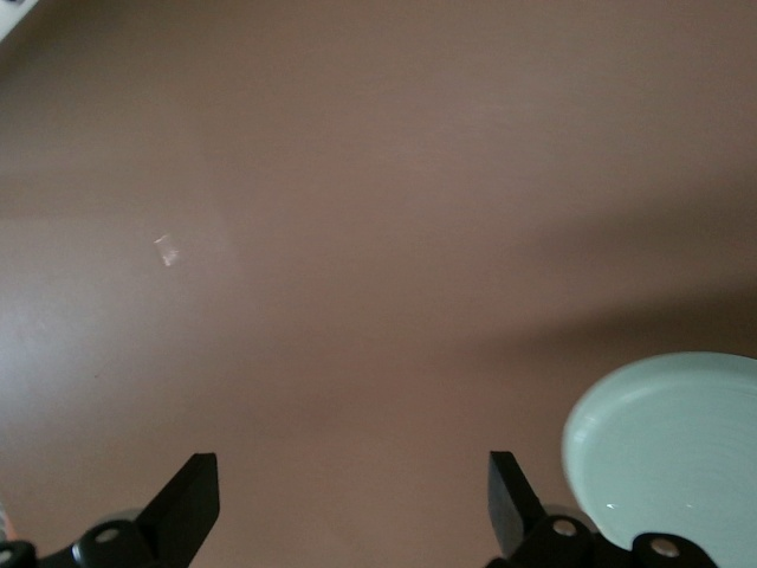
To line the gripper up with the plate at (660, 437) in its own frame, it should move 19.8 cm right and 5.0 cm down.
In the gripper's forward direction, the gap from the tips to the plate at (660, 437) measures 14.0 cm.
